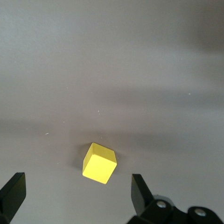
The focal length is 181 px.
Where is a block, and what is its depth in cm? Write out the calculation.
Location: (99, 163)
Edge pixels: (93, 179), (106, 147)
Size in the image = √((106 - 93)² + (179 - 147)²) = 35 px
Physical size ≈ 6.6 cm
Distance from the camera = focal length · physical size / size in the image = 181 · 6.6 / 35 = 34.1 cm
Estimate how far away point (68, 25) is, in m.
0.307
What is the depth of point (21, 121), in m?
0.355
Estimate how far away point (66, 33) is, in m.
0.310
